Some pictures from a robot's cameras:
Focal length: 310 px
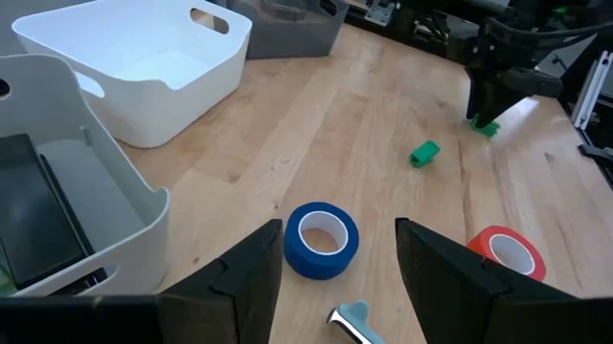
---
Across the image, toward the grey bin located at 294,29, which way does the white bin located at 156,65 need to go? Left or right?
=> Right
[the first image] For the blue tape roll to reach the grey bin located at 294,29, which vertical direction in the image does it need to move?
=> Up
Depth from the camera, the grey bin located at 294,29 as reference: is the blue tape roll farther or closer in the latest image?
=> Closer
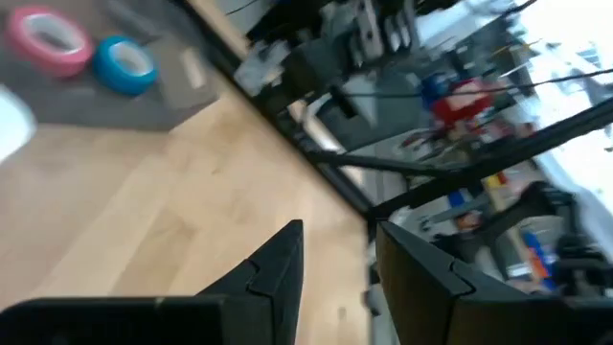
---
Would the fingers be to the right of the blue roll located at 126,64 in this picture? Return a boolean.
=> True
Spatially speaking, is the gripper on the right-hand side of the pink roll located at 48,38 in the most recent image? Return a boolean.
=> True
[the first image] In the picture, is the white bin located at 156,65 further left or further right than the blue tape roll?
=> Left
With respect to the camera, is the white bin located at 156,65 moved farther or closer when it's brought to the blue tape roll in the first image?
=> Closer
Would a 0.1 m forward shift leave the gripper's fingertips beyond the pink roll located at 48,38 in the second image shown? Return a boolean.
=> False
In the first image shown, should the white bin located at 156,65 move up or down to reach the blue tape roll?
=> Down
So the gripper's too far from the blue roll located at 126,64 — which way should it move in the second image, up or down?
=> Up
